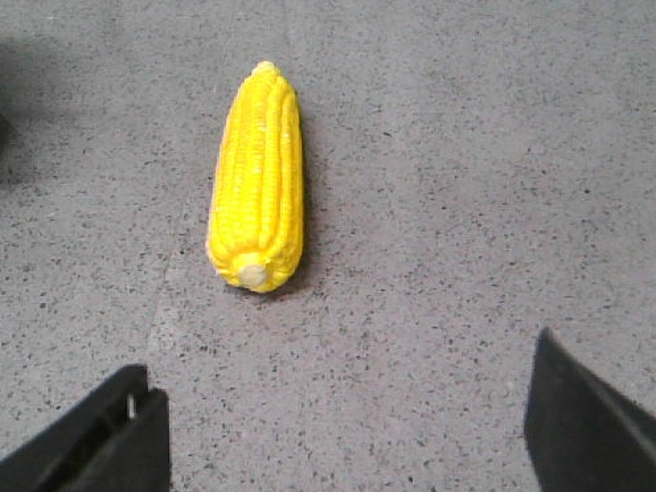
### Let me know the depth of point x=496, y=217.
372 millimeters

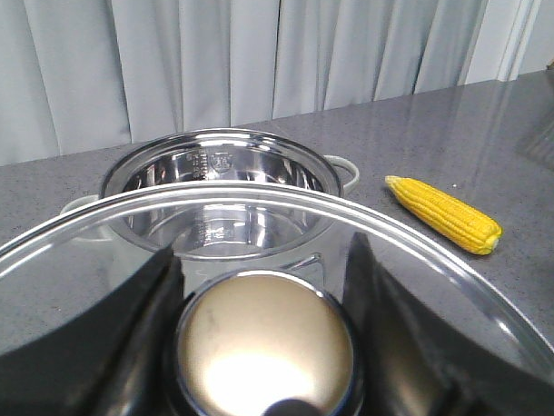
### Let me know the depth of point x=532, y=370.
159 millimeters

